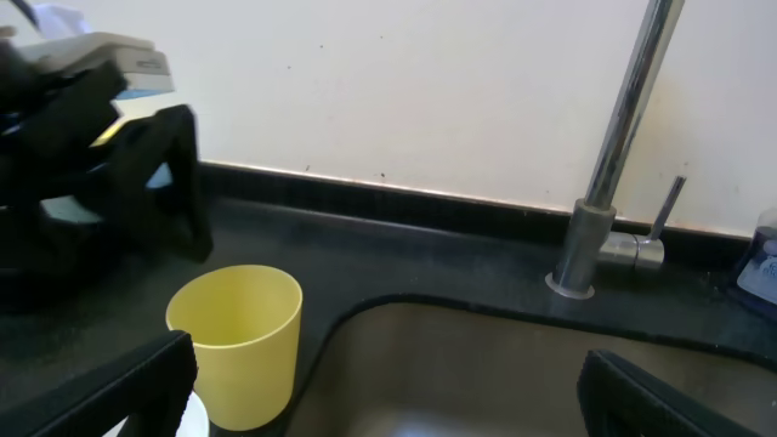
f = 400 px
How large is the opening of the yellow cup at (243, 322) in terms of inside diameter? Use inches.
2.7 inches.
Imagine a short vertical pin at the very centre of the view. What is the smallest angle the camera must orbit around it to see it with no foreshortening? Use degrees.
27 degrees.
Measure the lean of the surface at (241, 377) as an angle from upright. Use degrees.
2 degrees.
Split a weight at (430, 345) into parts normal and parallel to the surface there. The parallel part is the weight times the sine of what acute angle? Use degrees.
10 degrees.
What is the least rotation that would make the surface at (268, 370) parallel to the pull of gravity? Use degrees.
3 degrees.
